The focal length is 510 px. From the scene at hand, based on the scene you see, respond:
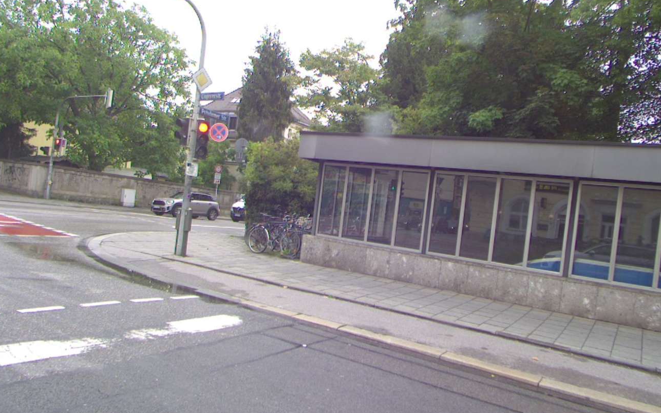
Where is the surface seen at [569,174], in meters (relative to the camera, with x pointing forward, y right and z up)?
(8.84, 4.21, 0.54)

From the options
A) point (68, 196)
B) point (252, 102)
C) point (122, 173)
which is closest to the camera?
point (68, 196)

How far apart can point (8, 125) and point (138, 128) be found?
289 inches

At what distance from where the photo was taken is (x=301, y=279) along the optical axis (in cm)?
1004

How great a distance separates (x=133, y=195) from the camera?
32.7 metres

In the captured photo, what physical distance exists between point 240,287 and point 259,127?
40.7m

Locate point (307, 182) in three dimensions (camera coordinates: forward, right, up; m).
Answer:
(17.42, -0.78, 0.80)

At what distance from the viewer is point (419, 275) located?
35.4ft

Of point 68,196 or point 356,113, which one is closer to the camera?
point 356,113

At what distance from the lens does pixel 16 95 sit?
27.1 meters

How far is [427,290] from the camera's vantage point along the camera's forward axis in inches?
404

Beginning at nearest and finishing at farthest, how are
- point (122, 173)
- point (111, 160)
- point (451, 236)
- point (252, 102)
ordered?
1. point (451, 236)
2. point (111, 160)
3. point (122, 173)
4. point (252, 102)

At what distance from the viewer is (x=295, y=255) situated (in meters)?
12.8

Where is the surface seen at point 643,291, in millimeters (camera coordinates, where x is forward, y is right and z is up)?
(8581, 5406, -1412)

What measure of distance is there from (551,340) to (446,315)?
1.62 meters

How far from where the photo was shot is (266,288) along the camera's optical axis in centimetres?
895

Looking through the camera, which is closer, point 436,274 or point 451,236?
point 436,274

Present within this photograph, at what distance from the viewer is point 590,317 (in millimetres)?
8967

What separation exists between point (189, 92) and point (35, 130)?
32.0 ft

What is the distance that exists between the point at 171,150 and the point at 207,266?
998 inches

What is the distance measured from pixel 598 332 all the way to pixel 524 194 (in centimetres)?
612

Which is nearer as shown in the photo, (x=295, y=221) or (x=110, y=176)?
(x=295, y=221)

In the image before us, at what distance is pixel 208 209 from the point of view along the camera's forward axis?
3093 cm
